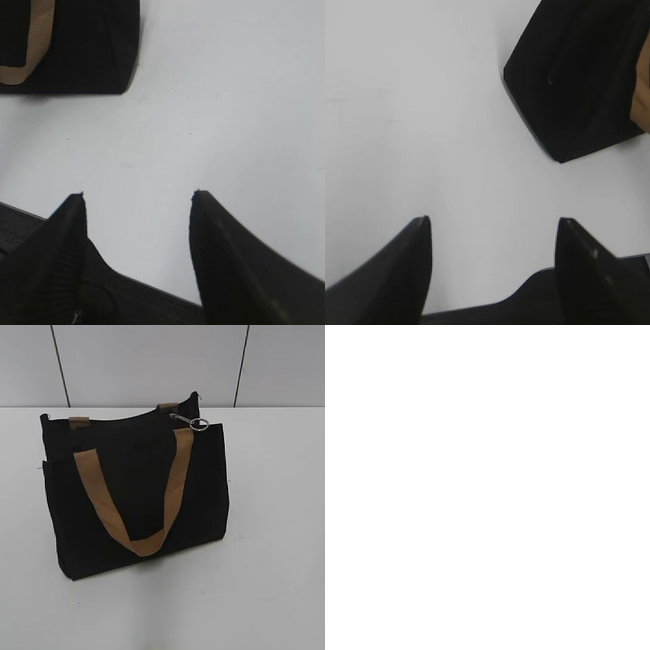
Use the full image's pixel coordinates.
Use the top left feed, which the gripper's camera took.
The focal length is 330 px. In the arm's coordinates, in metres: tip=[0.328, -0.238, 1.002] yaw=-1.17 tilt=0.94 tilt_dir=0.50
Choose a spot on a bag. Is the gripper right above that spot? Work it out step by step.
Bag: at (86, 47)
Spot straight below the gripper: (167, 289)
Gap right in the image: about -0.075 m
Gap up in the image: about 0.244 m
Image right, in the arm's axes = (cos(yaw), sin(yaw)) = (cos(-1.17), sin(-1.17)) = (0.390, -0.921)
Image up, in the arm's axes = (-sin(yaw), cos(yaw)) = (0.921, 0.390)
Move = gap right * image right + gap up * image up = -0.075 * (0.390, -0.921) + 0.244 * (0.921, 0.390) = (0.195, 0.164) m
New position = tip + move = (0.328, -0.238) + (0.195, 0.164) = (0.523, -0.074) m
Distance to move = sqrt(0.195^2 + 0.164^2) = 0.255 m
Lined up (within 0.02 m)? 0.255 >= 0.02, so no
